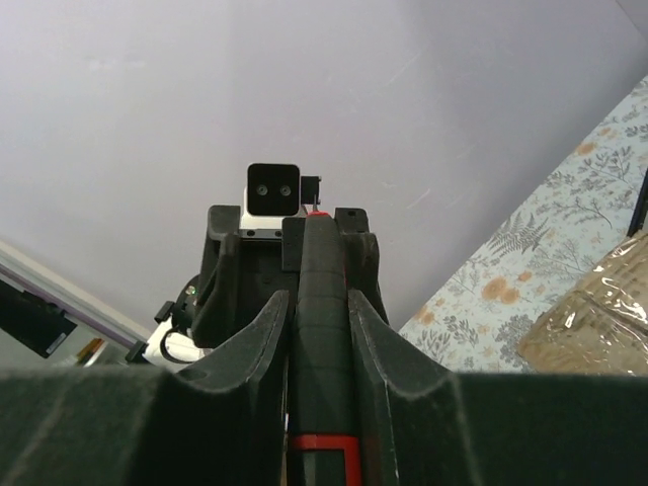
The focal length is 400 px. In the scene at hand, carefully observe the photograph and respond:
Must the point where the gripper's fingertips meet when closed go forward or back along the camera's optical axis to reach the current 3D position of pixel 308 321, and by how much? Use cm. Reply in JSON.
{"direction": "back", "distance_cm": 2.9}

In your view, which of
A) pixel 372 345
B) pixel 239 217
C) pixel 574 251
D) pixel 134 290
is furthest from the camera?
pixel 134 290

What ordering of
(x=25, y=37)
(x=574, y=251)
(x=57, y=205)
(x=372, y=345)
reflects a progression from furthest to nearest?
(x=57, y=205), (x=25, y=37), (x=574, y=251), (x=372, y=345)

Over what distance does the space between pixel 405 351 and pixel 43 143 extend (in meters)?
0.78

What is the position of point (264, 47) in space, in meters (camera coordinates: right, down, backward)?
(-0.098, -0.330, -0.651)

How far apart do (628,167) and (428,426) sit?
2.323 ft

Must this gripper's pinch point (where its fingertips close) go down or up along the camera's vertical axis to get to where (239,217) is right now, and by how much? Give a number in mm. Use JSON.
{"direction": "up", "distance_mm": 40}

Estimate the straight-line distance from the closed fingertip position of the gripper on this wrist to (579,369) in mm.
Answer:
168

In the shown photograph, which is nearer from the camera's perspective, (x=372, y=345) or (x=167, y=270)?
(x=372, y=345)

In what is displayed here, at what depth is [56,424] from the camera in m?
0.03

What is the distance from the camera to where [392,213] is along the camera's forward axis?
75.9cm

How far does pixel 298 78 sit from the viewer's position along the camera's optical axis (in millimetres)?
672

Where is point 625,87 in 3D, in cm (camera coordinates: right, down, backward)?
(55.8, -29.7, -73.0)

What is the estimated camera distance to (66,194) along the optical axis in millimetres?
694

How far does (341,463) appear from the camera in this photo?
91mm

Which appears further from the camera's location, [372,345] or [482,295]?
[482,295]

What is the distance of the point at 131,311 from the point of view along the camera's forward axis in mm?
773

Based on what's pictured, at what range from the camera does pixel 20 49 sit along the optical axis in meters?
0.62

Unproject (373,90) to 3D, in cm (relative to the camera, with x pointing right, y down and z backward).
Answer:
(8.5, -27.2, -68.9)

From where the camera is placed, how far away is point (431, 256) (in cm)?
79.4

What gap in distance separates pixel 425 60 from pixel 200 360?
0.72 m

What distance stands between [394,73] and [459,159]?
19.7 cm

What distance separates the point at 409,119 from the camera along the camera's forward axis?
0.71 m

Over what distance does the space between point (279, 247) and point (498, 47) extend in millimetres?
639

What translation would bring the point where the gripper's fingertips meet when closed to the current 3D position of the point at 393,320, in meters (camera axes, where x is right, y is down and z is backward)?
(0.146, 0.133, -0.683)

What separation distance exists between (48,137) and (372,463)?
2.582 ft

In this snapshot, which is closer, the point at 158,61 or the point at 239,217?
the point at 239,217
